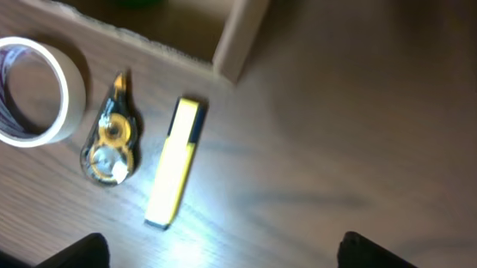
Should a hand pushing the pale tape roll toward the gripper rest on its right side, camera's view?
a: yes b: no
Answer: b: no
Measuring sideways from the pale tape roll, which edge of the frame, right or left, could a ruler reach in the shortest distance?
a: right b: left
Answer: b: left
